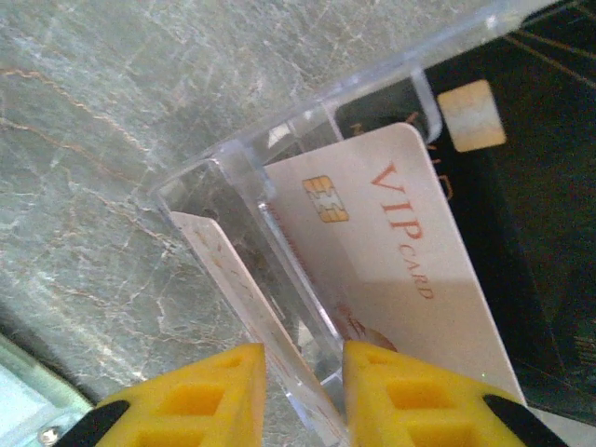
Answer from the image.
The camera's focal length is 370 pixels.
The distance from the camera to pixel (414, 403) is 7 cm.
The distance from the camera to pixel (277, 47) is 12 cm.
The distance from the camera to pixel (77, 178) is 11 cm.
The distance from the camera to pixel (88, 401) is 13 cm.
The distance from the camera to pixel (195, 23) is 11 cm.
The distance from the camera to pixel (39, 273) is 11 cm.
